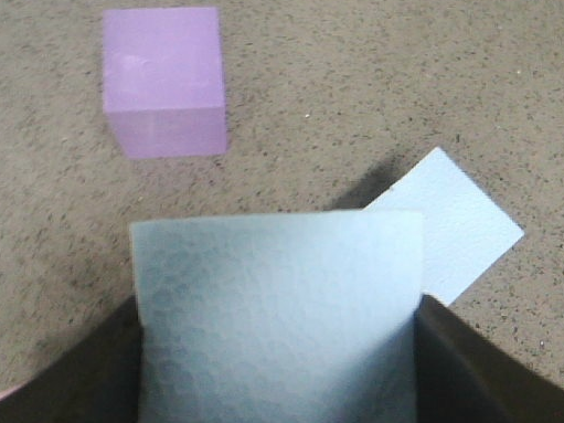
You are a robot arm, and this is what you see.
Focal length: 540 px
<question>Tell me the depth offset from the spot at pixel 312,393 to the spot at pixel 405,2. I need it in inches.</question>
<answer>10.8</answer>
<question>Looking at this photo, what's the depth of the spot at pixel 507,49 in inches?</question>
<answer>14.6</answer>
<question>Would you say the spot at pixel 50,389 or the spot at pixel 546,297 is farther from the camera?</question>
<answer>spot at pixel 546,297</answer>
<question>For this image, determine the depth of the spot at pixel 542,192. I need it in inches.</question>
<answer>13.4</answer>
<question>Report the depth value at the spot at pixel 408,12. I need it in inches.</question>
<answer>14.7</answer>
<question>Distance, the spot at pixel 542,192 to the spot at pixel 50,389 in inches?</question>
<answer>12.9</answer>
